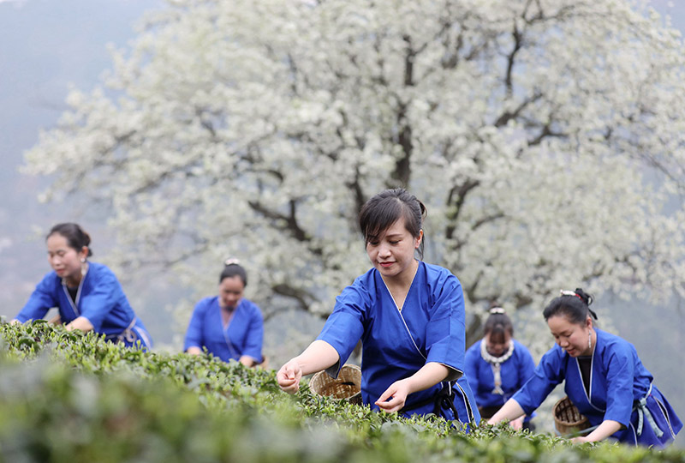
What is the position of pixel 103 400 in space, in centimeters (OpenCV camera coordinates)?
(-45, 32, 127)

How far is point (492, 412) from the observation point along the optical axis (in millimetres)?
7125

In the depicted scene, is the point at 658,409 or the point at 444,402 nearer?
the point at 444,402

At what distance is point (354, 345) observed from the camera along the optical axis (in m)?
3.42

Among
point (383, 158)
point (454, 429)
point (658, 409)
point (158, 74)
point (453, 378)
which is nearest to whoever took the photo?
point (454, 429)

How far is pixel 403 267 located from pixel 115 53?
37.8 ft

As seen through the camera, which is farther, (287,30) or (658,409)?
(287,30)

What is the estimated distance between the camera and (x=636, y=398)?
4.90m

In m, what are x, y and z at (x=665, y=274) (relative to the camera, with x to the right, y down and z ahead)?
(5.63, 0.75, 11.80)

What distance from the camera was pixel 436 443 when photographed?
203 centimetres

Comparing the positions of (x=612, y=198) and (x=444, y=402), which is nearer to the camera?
(x=444, y=402)

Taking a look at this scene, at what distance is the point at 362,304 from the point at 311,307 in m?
7.81

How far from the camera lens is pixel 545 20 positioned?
11375 mm

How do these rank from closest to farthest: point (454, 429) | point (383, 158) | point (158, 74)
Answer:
1. point (454, 429)
2. point (383, 158)
3. point (158, 74)

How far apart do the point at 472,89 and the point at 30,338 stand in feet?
34.3

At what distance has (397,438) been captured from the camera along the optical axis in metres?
1.81

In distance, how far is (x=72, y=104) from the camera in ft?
42.3

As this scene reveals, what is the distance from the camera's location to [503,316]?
22.5 ft

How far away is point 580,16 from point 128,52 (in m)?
9.10

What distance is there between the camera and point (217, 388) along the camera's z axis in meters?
1.97

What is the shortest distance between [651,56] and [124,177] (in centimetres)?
922

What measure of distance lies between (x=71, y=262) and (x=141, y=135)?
7393 mm

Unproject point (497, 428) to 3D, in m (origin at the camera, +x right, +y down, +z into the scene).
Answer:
(0.77, 0.97, 3.34)
